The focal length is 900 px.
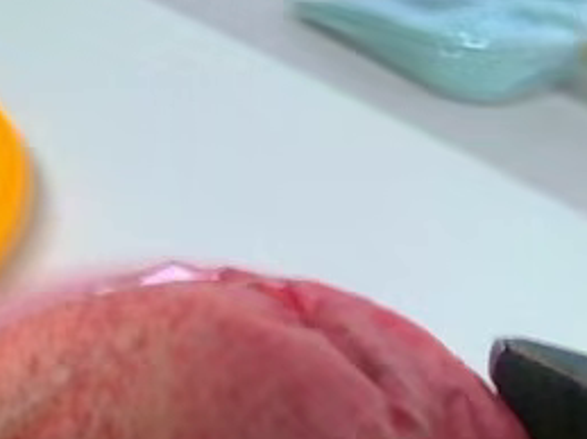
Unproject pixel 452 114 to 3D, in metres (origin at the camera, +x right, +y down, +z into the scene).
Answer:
(0.077, -0.051, 0.480)

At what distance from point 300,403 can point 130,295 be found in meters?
0.023

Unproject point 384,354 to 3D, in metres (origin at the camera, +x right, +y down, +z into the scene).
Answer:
(0.008, 0.012, 0.079)

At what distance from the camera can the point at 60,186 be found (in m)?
0.351

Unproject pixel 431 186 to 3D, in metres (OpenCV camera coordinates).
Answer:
(0.059, -0.013, 0.418)

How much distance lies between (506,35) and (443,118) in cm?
6.7

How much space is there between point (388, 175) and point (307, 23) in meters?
0.156

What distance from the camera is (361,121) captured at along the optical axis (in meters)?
0.455

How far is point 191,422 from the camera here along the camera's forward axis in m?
0.071

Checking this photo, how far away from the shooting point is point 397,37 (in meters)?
0.499

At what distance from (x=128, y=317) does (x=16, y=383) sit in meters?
0.012

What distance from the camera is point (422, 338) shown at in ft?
0.279

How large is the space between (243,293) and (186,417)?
15 millimetres

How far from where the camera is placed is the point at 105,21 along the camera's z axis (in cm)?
49.7

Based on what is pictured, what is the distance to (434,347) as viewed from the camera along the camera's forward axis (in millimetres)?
85

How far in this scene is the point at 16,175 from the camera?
13.01 inches

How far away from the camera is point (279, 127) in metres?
0.435
